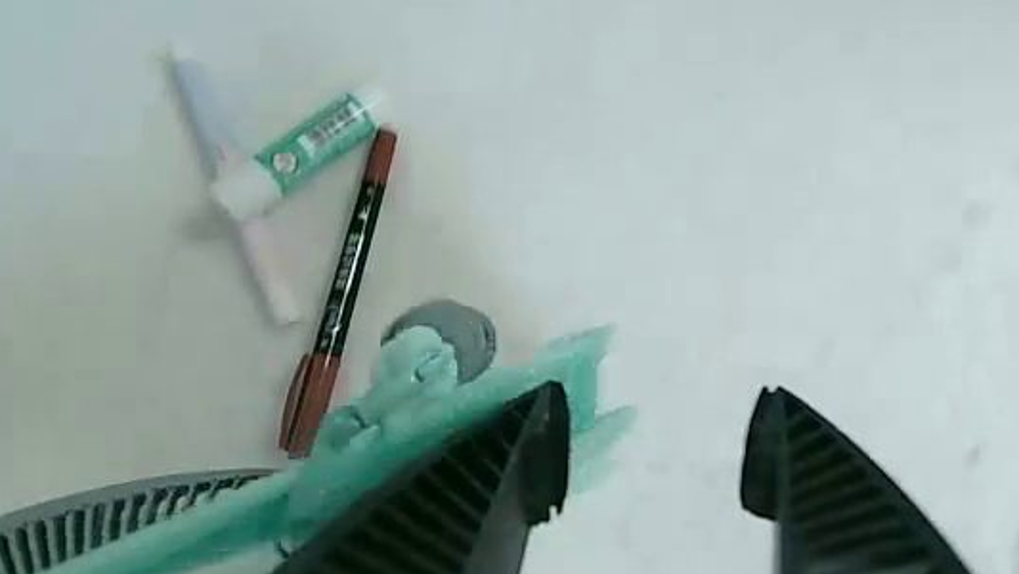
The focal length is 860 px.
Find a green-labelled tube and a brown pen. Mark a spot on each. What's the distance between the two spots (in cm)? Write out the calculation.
Green-labelled tube: at (312, 138), depth ≈ 35.3 cm
Brown pen: at (348, 286), depth ≈ 34.4 cm
Difference across the image ≈ 6.3 cm
Depth difference = 35.3 − 34.4 = 0.9 cm
Straight-line distance = √(difference across the image² + depth difference²) = √(6.3² + 0.9²) = 6.4 cm
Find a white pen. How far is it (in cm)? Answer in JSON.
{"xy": [203, 110], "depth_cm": 36.1}
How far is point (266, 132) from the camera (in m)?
0.360
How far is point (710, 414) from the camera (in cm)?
33.9
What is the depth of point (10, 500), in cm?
32.3
